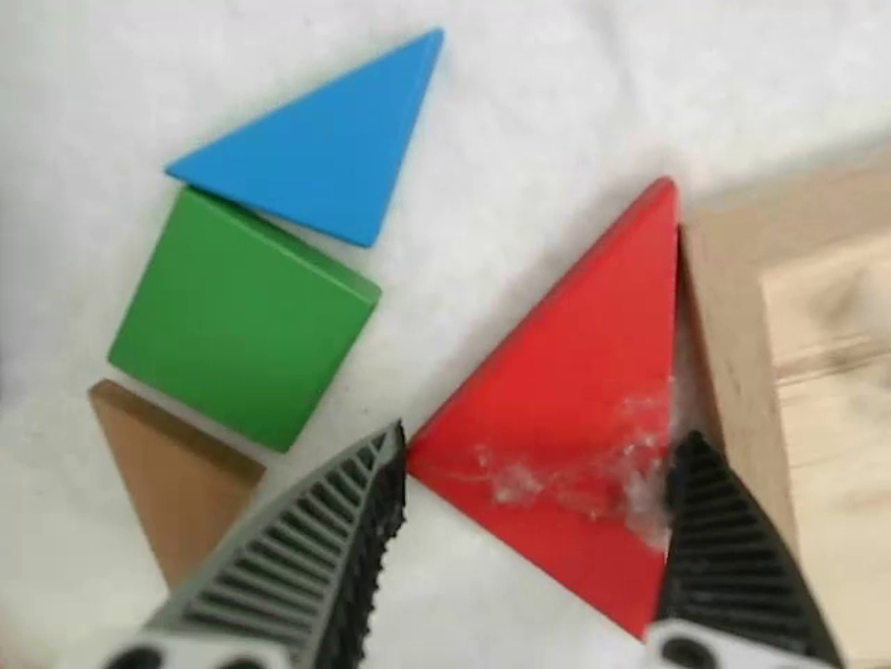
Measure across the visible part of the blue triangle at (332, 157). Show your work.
Physical size: about 2.3 cm
Edge pixels: (301, 96), (374, 239)
Apparent size = sqrt((374 - 301)^2 + (239 - 96)^2) = 161 px
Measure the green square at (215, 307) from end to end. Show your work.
Physical size: about 3.4 cm
Edge pixels: (145, 270), (335, 371)
Apparent size = sqrt((335 - 145)^2 + (371 - 270)^2) = 215 px
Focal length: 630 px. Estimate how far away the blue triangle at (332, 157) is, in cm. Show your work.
Distance from the camera = focal length * physical size / apparent size = 630 * 2.3 / 161 = 9.0 cm
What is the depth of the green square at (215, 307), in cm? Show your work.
Distance from the camera = focal length * physical size / apparent size = 630 * 3.4 / 215 = 10.0 cm
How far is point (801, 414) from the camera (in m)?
0.118
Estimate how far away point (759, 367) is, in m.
0.109
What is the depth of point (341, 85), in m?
0.091
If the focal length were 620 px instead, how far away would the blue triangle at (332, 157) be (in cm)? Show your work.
Distance from the camera = focal length * physical size / apparent size = 620 * 2.3 / 161 = 8.9 cm
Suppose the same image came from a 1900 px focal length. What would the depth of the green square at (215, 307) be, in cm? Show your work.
Distance from the camera = focal length * physical size / apparent size = 1900 * 3.4 / 215 = 30.0 cm
